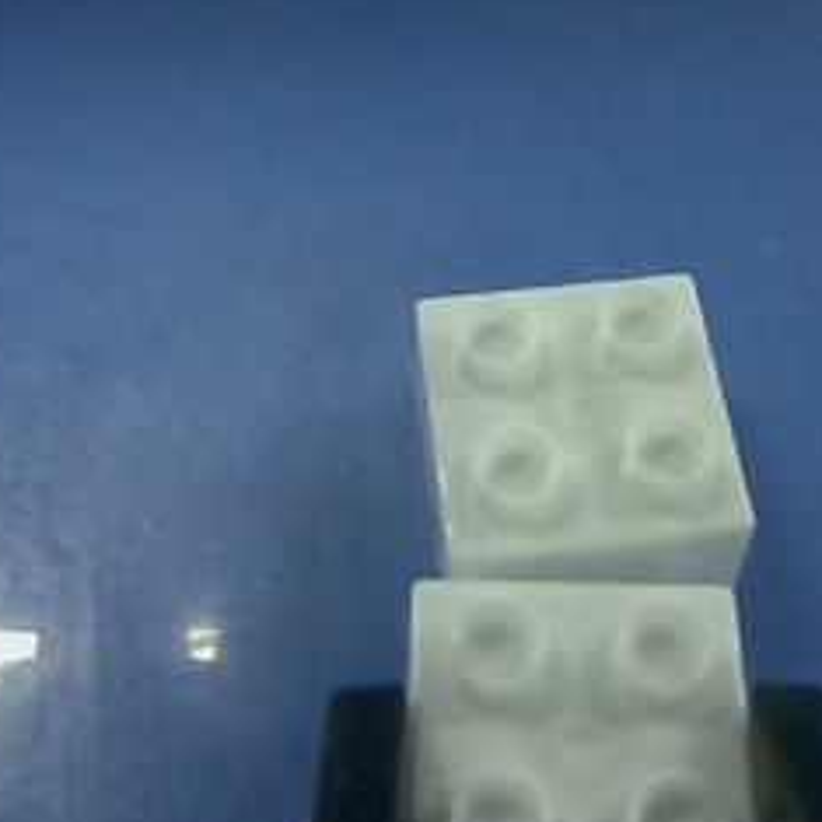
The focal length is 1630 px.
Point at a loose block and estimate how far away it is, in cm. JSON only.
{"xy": [578, 424], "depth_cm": 17.3}
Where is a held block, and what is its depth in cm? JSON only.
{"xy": [578, 760], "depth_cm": 15.0}
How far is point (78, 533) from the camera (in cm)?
18.8
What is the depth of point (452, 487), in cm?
16.8
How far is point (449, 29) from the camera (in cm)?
23.7
